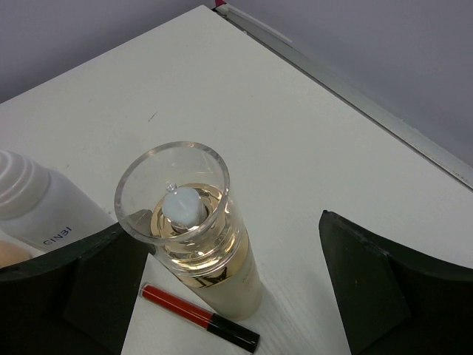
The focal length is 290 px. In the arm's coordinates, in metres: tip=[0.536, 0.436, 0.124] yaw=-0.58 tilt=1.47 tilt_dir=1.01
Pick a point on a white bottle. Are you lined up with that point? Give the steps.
White bottle: pixel (43, 214)
Spot straight below the gripper: (234, 217)
Error right in the image ≈ -0.103 m
Error up in the image ≈ 0.003 m
Image right, in the arm's axes = (cos(yaw), sin(yaw)) = (cos(-0.58), sin(-0.58)) = (0.836, -0.548)
Image up, in the arm's axes = (-sin(yaw), cos(yaw)) = (0.548, 0.836)
Move = error right · image right + error up · image up = -0.103 · (0.836, -0.548) + 0.003 · (0.548, 0.836) = (-0.084, 0.059) m
Goal = tip + move = (0.536, 0.436) + (-0.084, 0.059) = (0.452, 0.495) m
Distance to move = √((-0.084)² + 0.059²) = 0.103 m
Lined up (within 0.02 m)? 0.103 ≥ 0.02, so no
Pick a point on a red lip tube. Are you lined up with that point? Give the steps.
Red lip tube: pixel (197, 318)
Spot straight below the gripper: (234, 217)
Error right in the image ≈ -0.041 m
Error up in the image ≈ -0.030 m
Image right, in the arm's axes = (cos(yaw), sin(yaw)) = (cos(-0.58), sin(-0.58)) = (0.836, -0.548)
Image up, in the arm's axes = (-sin(yaw), cos(yaw)) = (0.548, 0.836)
Move = error right · image right + error up · image up = -0.041 · (0.836, -0.548) + (-0.030) · (0.548, 0.836) = (-0.051, -0.003) m
Goal = tip + move = (0.536, 0.436) + (-0.051, -0.003) = (0.485, 0.433) m
Distance to move = √((-0.051)² + (-0.003)²) = 0.051 m
Lined up (within 0.02 m)? 0.051 ≥ 0.02, so no
